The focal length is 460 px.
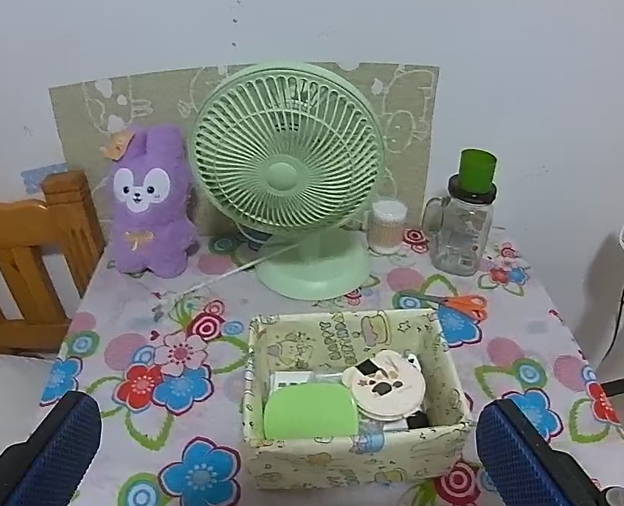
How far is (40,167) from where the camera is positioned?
66.9 cm

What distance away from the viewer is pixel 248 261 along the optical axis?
0.72 metres

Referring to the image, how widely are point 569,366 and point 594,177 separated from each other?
449 mm

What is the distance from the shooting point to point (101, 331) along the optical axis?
1.913 feet

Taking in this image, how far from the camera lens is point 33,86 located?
0.59 m

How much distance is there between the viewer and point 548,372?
0.53 meters

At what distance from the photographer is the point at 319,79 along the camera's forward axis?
435 millimetres

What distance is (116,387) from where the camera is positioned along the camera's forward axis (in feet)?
1.66

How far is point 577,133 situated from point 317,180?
564 millimetres

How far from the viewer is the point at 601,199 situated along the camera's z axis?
31.86 inches

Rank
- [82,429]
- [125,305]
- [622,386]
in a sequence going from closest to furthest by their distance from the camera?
[82,429]
[125,305]
[622,386]

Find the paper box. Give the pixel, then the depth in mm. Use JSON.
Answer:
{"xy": [354, 462], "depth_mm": 372}

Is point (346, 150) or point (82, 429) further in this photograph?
point (346, 150)

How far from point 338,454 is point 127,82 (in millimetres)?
585

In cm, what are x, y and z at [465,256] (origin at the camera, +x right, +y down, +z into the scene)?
(23.4, 0.5, 66.4)

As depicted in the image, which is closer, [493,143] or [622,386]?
[493,143]

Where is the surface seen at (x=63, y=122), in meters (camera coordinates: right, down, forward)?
(-0.399, -0.215, 0.632)

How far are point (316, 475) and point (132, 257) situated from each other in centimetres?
44.2
